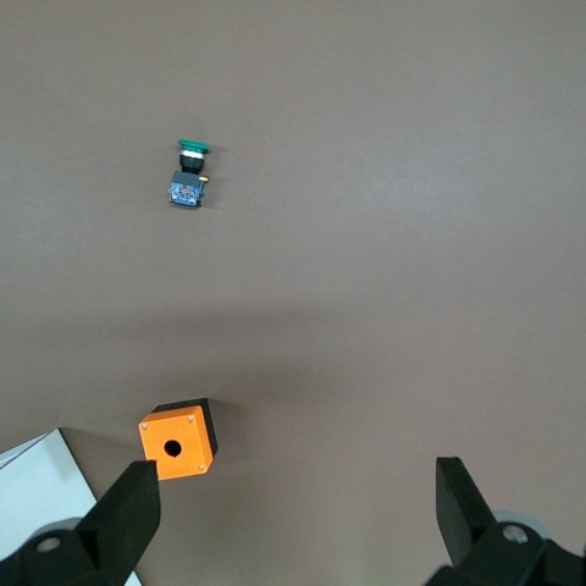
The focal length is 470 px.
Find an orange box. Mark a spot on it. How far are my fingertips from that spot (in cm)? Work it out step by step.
Where the fingertips would meet: at (297, 466), depth ≈ 16.4 cm
Orange box: at (177, 432), depth ≈ 58.3 cm
Ahead = object depth − fingertip depth = 58.3 − 16.4 = 41.9 cm
Right of the fingertips ≈ -17.7 cm
Down from the fingertips ≈ 11.1 cm
Total distance = √(ahead² + right² + down²) = √(41.9² + (-17.7)² + 11.1²) = 46.8 cm
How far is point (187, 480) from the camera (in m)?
0.658
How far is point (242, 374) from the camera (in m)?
0.637
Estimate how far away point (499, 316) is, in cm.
62.2
